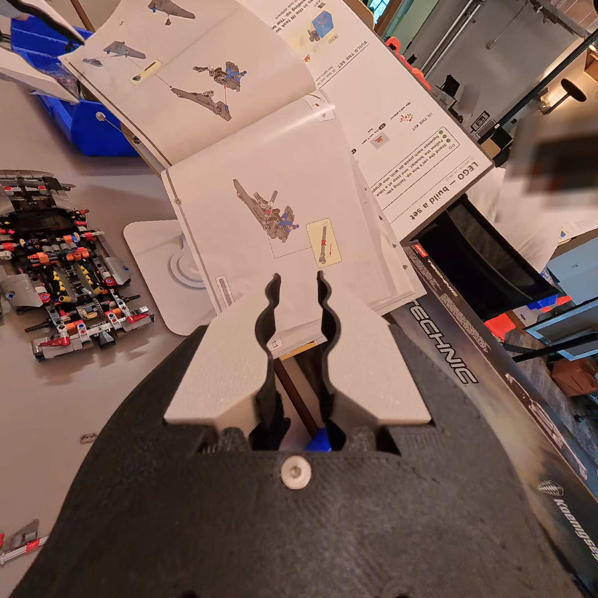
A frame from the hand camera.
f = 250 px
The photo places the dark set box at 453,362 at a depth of 288 mm.
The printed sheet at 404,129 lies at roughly 294 mm from the camera.
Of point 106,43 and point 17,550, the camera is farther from point 106,43.
